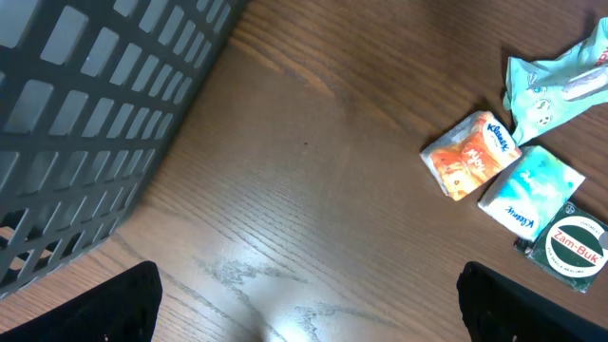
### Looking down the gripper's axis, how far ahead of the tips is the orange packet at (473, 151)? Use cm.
The orange packet at (473, 151) is 18 cm ahead.

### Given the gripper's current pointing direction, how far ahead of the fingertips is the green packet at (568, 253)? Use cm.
Approx. 15 cm.

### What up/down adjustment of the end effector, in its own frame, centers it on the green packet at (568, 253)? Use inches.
For the arm to point straight at the green packet at (568, 253), its up/down shift in gripper coordinates is 5 in down.

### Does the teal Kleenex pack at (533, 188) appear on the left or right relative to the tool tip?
Right, judging by the image.

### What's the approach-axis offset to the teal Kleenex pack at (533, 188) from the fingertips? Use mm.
It's 168 mm.

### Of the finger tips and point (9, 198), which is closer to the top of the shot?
Point (9, 198) is nearer the top of the shot than the finger tips.

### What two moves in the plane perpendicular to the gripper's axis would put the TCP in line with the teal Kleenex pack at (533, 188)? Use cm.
Move 20 cm to the right and 6 cm down.

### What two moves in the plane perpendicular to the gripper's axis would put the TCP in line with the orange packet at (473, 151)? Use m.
The sideways and vertical offset from the gripper's axis to the orange packet at (473, 151) is 0.15 m to the right and 0.03 m down.

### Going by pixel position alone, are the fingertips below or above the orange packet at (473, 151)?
In the picture, the fingertips are below the orange packet at (473, 151).

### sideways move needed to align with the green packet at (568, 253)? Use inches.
Should be 9 in to the right.

